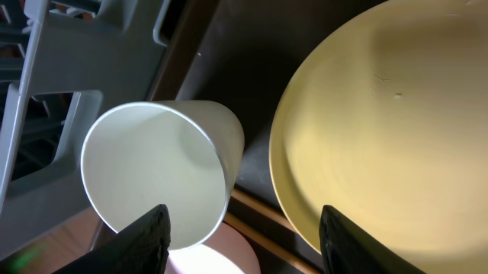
Would moving the gripper ahead by 1 in leave its fingertips short of the small white cup near 163,147? (yes/no)
Answer:
yes
Which side of the frame must the plate near 378,147 be shifted toward so it is in line with the gripper?
Answer:
left
Tell me if the small white cup near 163,147 is on the right or left side of the gripper as shown in the photo.
Answer:
left
Would moving the gripper ahead by 2 in leave its fingertips short of the plate near 378,147? (yes/no)
Answer:
yes
